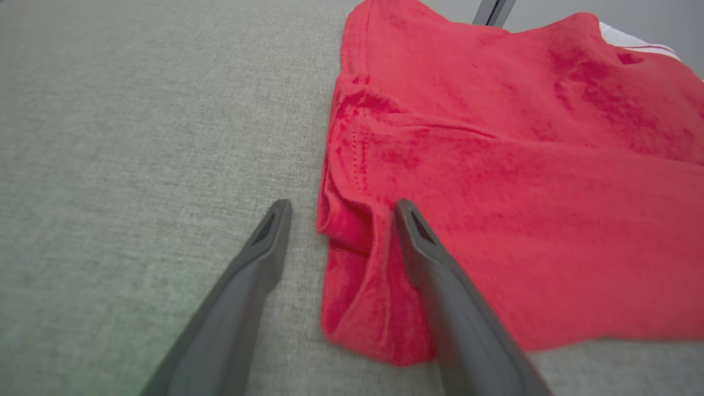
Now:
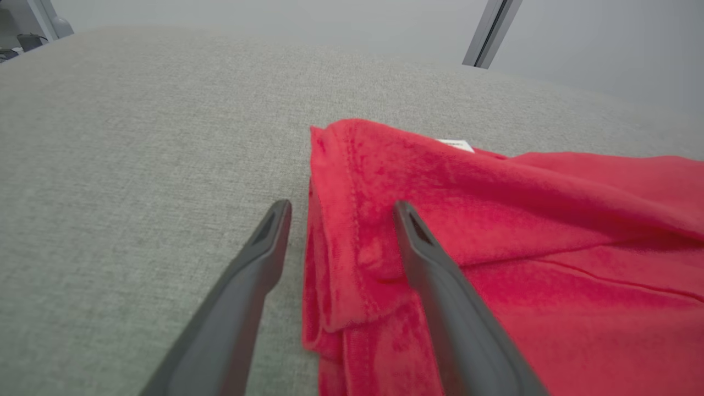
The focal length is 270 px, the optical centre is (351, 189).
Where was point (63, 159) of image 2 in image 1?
out of view
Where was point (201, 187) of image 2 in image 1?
[123, 192]
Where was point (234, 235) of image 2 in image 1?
[164, 266]
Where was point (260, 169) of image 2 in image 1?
[211, 163]
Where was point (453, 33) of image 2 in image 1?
out of view
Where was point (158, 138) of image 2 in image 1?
[77, 121]
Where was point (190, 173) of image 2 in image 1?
[111, 171]
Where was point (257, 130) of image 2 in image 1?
[213, 107]
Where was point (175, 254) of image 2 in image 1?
[75, 300]
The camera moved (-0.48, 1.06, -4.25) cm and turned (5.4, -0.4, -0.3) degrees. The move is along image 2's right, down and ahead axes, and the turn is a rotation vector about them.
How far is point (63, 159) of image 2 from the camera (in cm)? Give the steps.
Match in image 1: out of view, so can't triangulate
Estimated depth ≈ 14.2 cm
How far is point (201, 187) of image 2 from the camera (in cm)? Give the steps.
Match in image 1: (123, 192)
Lens distortion: small
With the camera's turn undone = (123, 192) rotated by (-5.4, 0.4, 0.3) degrees = (125, 216)
Disparity in x = 125 − 201 = -76 px
Pixels from centre = 125 − 351 = -226 px
Depth = (focal length × move right − pixels from centre × move ahead) ÷ disparity = (270 × (-0.48) − (-226) × (-4.25)) ÷ (-76) = (-129.6 − 960.5) ÷ (-76) = -1090.1 ÷ (-76) = 14.3 cm
